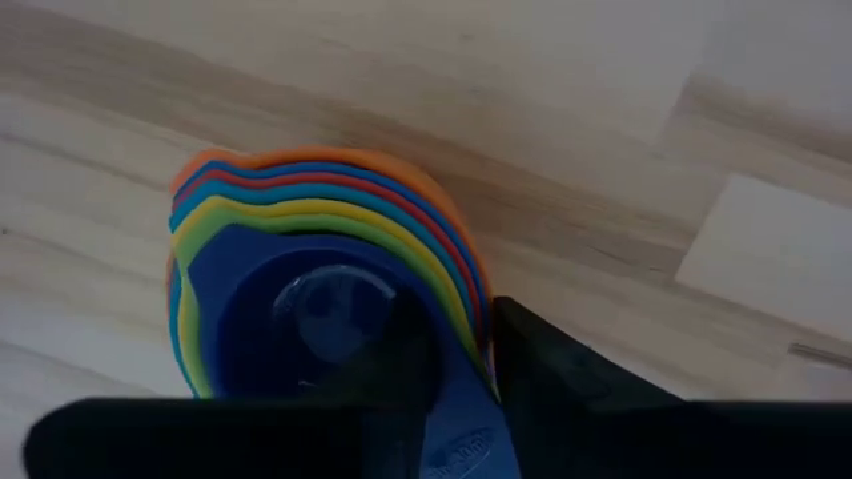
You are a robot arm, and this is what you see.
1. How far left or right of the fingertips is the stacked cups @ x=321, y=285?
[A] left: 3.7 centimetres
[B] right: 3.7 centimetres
A
